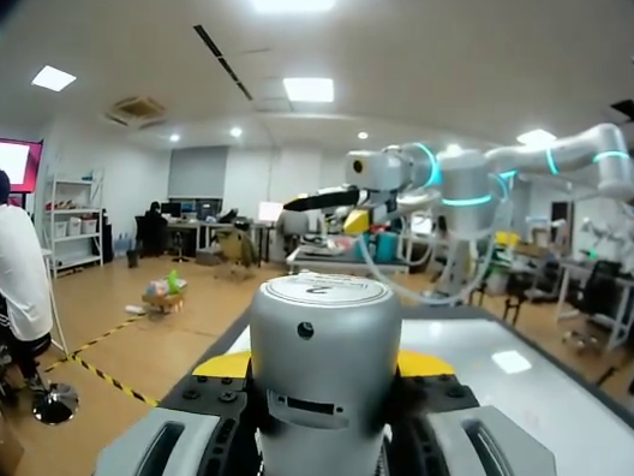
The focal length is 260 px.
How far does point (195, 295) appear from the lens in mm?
2720

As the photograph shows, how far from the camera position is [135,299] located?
88.30 inches

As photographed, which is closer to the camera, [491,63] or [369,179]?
[369,179]

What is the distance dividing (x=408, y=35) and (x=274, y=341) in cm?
249.6

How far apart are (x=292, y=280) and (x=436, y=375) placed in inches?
2.55

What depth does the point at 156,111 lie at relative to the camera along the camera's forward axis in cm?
311.0

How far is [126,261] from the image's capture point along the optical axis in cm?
376.6

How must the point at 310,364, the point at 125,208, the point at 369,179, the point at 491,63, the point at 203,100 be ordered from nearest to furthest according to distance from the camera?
the point at 310,364, the point at 369,179, the point at 491,63, the point at 203,100, the point at 125,208

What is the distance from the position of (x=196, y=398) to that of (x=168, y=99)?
4022mm

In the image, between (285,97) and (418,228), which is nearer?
(285,97)

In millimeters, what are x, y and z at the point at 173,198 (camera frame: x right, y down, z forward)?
(-3172, -870, 4946)

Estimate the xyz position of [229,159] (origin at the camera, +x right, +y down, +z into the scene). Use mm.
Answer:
(-1795, -1616, 4850)

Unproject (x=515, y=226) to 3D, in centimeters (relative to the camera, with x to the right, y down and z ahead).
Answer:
(374.4, -24.0, 374.3)

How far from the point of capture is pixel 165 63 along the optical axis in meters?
1.918

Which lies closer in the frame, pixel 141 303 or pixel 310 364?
pixel 310 364

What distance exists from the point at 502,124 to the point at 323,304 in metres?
4.183

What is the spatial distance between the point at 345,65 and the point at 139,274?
3902 millimetres

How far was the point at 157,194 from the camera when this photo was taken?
4.918 m

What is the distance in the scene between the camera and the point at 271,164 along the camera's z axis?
483.4 cm

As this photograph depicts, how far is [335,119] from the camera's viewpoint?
12.314ft

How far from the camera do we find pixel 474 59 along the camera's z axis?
5.349 feet

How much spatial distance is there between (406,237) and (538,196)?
9.777 ft

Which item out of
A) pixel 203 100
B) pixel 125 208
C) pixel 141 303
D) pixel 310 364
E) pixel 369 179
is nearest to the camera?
pixel 310 364
